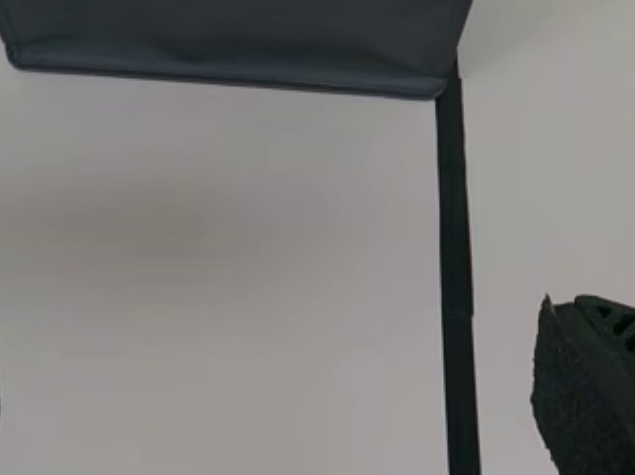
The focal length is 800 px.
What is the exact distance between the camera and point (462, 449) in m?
0.44

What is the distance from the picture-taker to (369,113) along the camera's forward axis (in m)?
0.54

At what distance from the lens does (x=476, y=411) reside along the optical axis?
446mm

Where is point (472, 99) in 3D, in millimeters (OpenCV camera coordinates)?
(107, -94, 548)

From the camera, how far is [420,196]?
1.672ft

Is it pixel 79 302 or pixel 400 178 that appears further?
pixel 400 178

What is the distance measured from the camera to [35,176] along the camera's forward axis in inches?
19.66

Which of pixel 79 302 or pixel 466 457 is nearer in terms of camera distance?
pixel 466 457

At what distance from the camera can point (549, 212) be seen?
0.51 m

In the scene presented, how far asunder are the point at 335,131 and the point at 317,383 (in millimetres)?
173

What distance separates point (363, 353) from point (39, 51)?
293 millimetres

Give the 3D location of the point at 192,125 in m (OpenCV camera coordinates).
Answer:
(-0.082, -0.073, 0.524)

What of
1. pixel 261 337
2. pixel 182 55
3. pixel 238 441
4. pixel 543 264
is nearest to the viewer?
pixel 238 441

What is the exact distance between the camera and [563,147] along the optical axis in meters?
0.53

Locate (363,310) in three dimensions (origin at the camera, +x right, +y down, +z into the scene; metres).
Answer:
(0.028, 0.044, 0.470)

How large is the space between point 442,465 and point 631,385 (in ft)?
1.18

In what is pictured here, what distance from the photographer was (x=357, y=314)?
470 mm

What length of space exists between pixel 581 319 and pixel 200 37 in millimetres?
441

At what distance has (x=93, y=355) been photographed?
44.8 centimetres

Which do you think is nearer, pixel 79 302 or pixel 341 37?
pixel 79 302

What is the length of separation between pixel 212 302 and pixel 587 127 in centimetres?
28.2

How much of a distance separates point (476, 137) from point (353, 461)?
23.4 centimetres

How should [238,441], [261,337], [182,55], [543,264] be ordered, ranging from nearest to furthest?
[238,441], [261,337], [543,264], [182,55]
